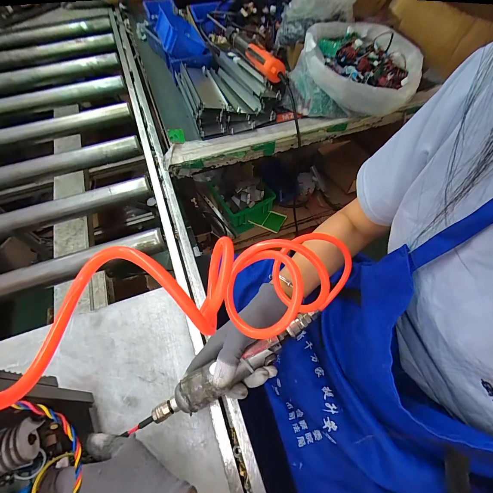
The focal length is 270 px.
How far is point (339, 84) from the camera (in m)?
0.581
